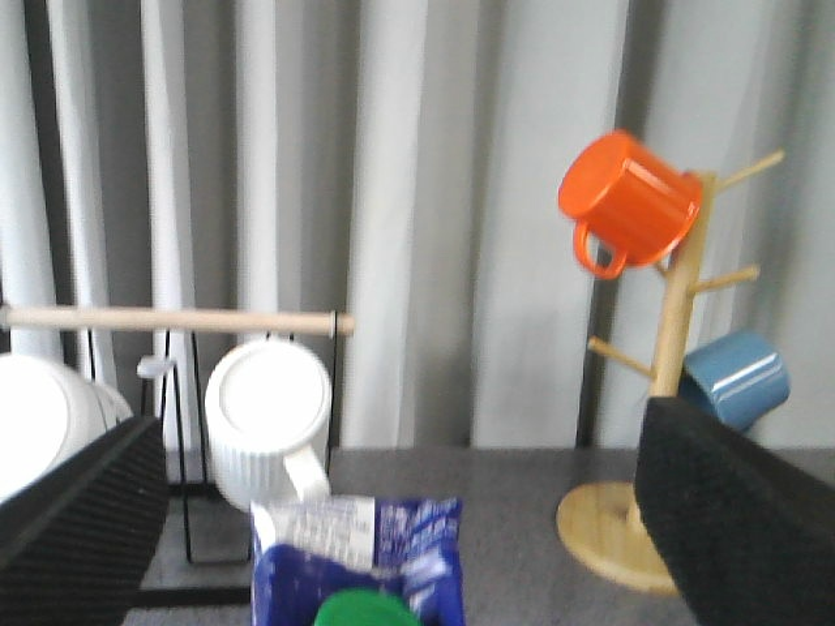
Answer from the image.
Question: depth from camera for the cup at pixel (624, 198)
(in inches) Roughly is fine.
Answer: 17 in

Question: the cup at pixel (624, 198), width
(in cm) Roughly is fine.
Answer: 9 cm

